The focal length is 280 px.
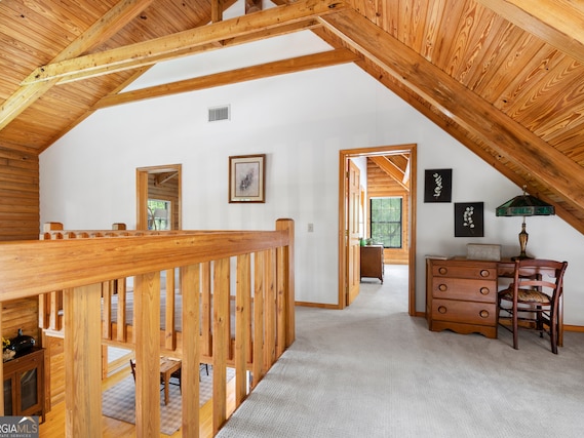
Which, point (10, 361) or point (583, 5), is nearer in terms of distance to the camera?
point (583, 5)

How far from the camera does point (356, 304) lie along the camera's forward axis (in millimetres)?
3612

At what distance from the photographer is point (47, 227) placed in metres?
2.60

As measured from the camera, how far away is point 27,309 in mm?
4102

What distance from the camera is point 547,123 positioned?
1595 millimetres

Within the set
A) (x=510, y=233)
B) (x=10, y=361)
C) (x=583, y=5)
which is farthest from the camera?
(x=10, y=361)

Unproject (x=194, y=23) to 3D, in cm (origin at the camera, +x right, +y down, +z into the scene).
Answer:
(-149, -301, 436)

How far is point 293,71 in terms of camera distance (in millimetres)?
3600

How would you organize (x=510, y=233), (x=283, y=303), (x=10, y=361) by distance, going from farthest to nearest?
(x=10, y=361), (x=510, y=233), (x=283, y=303)

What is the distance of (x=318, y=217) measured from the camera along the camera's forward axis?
11.6ft

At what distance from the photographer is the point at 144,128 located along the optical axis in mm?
4570

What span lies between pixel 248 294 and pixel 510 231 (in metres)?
2.79

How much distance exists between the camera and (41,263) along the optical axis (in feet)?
2.05

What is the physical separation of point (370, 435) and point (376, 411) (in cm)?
17

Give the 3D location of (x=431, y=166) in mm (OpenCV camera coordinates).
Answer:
(1540, -575, 3026)

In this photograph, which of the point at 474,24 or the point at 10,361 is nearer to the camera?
the point at 474,24

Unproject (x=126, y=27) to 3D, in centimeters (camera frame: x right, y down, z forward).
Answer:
(-233, -272, 406)

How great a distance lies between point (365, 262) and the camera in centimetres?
518

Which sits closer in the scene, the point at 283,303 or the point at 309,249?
the point at 283,303

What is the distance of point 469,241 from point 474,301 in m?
0.75

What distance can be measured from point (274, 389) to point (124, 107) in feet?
16.4

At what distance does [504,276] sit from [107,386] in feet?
17.6

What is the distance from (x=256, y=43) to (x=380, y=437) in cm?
433
